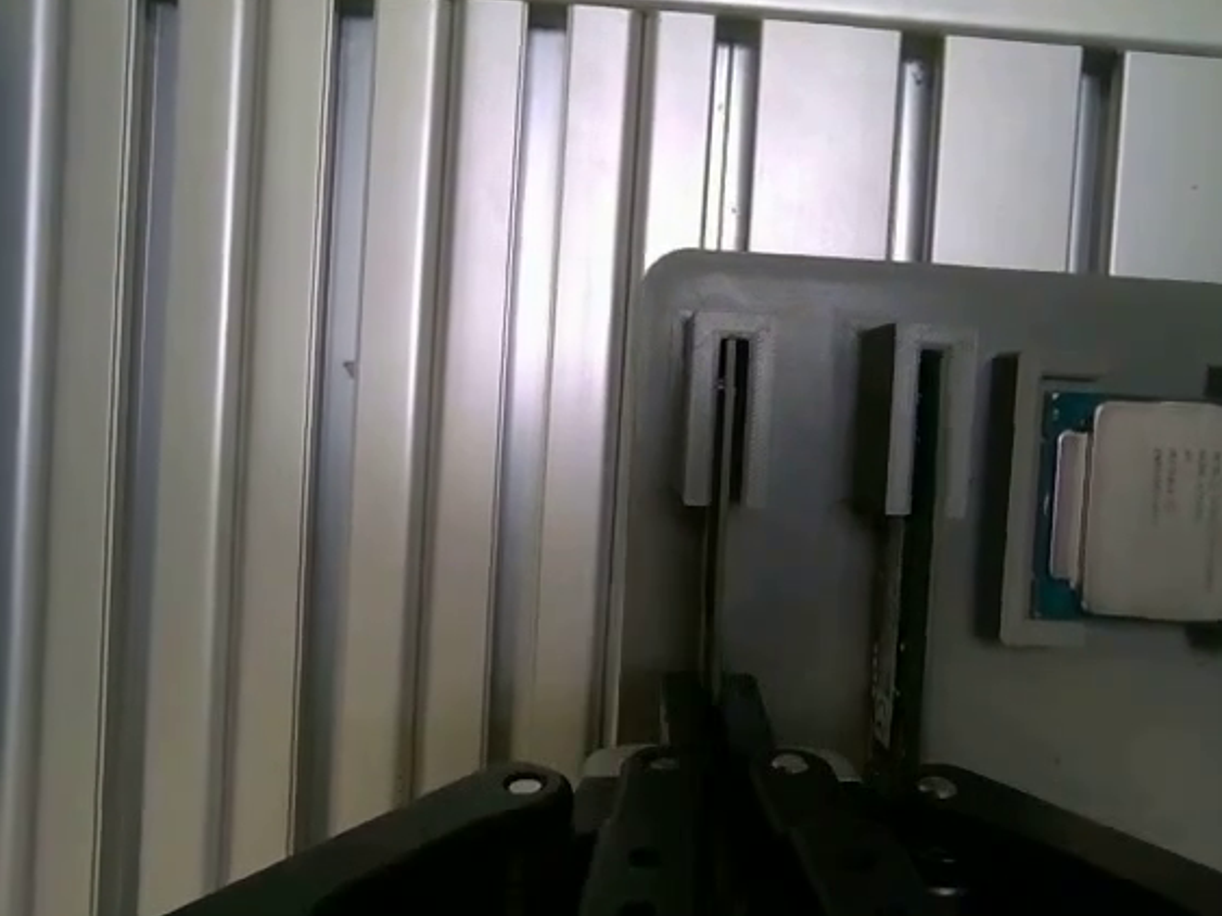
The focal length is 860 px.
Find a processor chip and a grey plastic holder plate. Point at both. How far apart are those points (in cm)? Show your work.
Processor chip: pixel (1168, 498), depth: about 16.3 cm
Grey plastic holder plate: pixel (1188, 747), depth: about 17.8 cm
Offset in the image plane: about 5.5 cm
Depth offset = 17.8 - 16.3 = 1.5 cm
Distance = sqrt(offset in the image plane^2 + depth offset^2) = sqrt(5.5^2 + 1.5^2) = 5.7 cm
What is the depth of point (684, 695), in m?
0.144
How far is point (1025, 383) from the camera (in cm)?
16.5
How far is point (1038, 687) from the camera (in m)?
0.176
